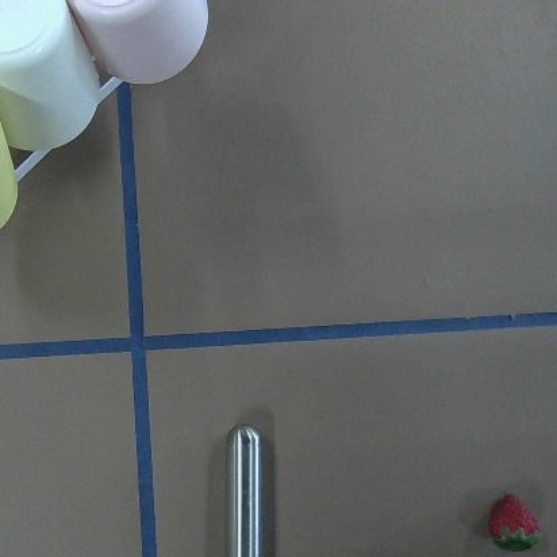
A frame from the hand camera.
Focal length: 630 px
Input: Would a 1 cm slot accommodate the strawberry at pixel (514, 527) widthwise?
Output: no
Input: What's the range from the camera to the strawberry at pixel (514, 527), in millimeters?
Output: 408 mm
